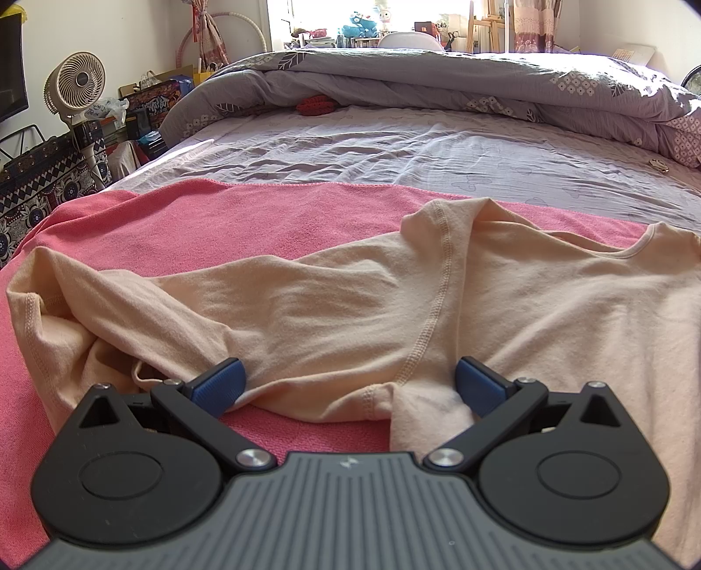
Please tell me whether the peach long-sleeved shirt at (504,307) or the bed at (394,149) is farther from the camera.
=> That would be the bed.
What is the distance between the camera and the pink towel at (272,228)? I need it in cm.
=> The camera is 26.6 centimeters from the pink towel at (272,228).
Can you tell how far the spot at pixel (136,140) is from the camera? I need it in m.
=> 1.260 meters from the camera.
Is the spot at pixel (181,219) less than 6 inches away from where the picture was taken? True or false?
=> False.
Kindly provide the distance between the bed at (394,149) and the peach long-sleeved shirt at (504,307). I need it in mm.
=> About 368 millimeters apart.
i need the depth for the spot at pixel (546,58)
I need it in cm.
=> Approximately 71.6 centimeters.
